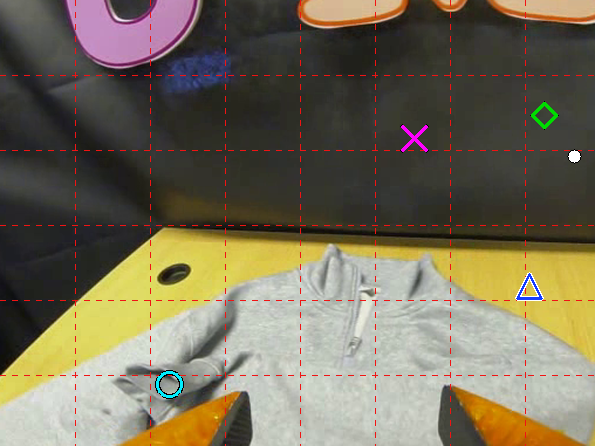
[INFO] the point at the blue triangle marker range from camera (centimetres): 40.2
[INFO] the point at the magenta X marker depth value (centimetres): 45.2
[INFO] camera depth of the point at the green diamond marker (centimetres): 37.5
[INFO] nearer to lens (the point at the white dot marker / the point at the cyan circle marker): point at the cyan circle marker
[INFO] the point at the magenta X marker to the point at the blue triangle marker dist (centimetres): 26.1
